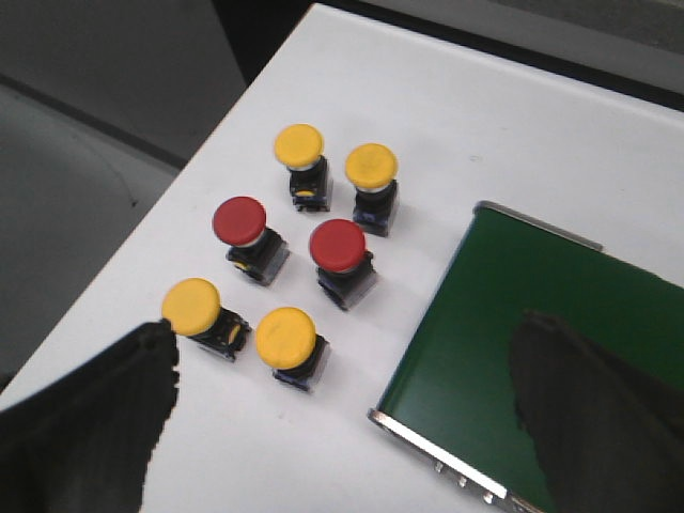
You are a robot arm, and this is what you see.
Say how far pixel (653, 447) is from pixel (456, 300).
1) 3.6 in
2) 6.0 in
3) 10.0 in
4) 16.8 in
3

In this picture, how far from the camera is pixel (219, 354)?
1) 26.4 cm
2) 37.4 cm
2

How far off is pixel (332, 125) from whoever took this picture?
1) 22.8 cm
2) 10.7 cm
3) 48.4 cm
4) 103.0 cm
3

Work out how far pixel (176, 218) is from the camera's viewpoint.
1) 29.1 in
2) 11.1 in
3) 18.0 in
3

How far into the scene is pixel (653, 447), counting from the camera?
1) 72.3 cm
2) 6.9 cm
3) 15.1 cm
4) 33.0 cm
2

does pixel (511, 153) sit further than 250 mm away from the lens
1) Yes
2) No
1

